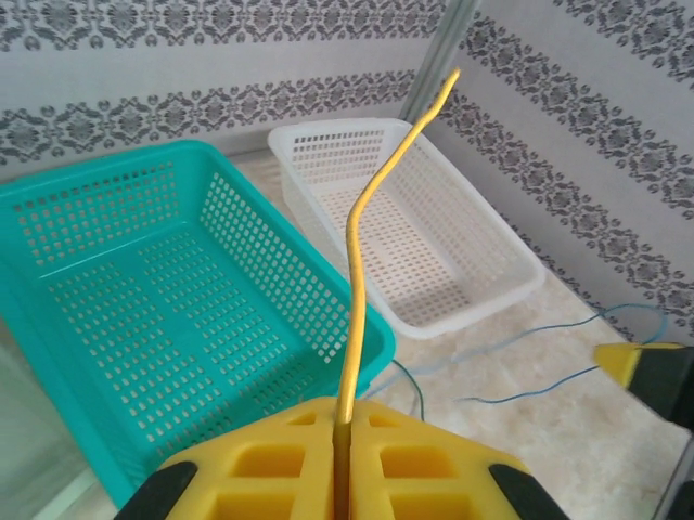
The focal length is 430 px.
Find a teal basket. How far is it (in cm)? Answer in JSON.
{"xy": [175, 316], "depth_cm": 47.1}
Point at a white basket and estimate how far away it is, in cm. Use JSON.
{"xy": [447, 264], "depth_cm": 64.9}
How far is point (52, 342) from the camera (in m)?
0.35
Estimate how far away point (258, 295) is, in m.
0.52
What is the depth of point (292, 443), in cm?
7.1
